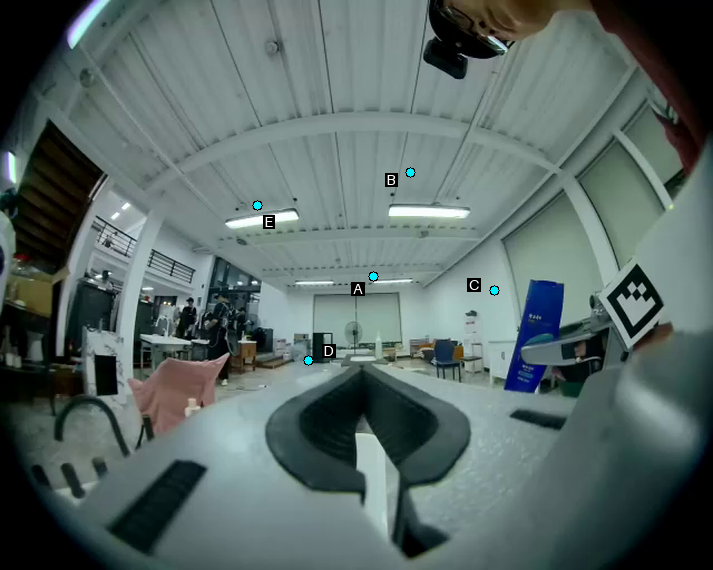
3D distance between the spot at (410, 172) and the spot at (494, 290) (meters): 2.9
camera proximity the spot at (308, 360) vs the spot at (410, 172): spot at (410, 172)
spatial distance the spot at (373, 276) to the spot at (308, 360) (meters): 3.6
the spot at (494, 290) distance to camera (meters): 3.0
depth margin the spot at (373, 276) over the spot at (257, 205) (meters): 3.1
